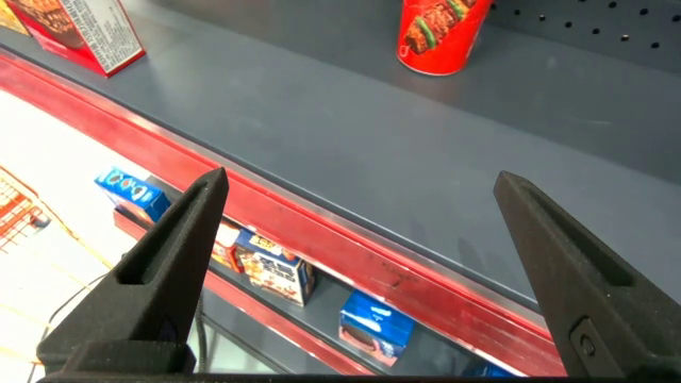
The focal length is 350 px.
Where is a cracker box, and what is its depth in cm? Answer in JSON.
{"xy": [377, 329], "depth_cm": 45.3}
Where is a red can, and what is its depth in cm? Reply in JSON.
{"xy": [441, 22], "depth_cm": 30.6}
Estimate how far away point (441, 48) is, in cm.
32.5
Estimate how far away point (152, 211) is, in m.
0.649
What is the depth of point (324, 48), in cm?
36.4
